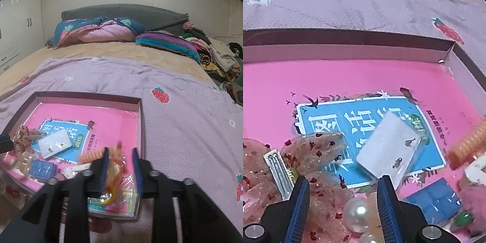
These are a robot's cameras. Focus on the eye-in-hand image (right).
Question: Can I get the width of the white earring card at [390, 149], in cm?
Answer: 4.3 centimeters.

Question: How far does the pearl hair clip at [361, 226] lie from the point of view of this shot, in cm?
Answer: 14.9 centimeters.

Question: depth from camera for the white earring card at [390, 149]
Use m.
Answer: 0.200 meters.

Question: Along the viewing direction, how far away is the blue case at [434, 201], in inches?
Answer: 6.5 inches.

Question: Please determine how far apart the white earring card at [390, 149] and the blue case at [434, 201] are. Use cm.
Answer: 5.5 centimeters.

